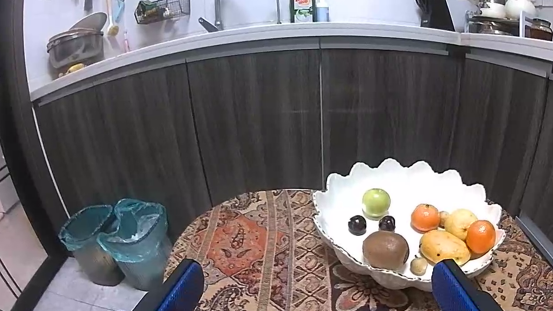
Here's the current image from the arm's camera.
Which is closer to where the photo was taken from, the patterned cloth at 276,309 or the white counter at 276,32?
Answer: patterned cloth
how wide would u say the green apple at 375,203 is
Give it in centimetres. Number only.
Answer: 4.6
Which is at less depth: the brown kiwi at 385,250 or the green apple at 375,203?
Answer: brown kiwi
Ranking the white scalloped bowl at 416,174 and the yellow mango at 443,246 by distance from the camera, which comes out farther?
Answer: white scalloped bowl
